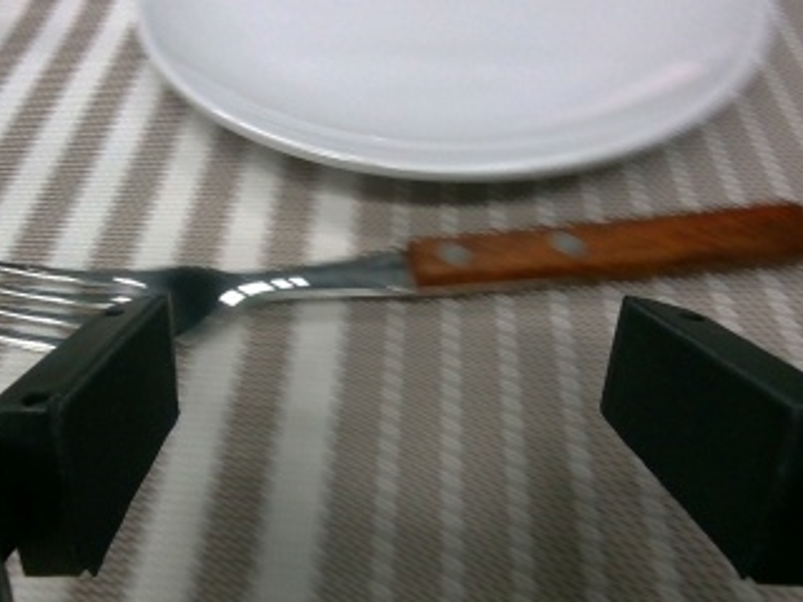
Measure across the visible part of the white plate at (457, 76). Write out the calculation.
Actual size: about 14.8 cm
Edge pixels: (176, 90), (739, 90)
Size in pixels = 739 - 176 = 563 px
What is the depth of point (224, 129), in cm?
16.7
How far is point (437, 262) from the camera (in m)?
0.12
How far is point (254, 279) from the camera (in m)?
0.13
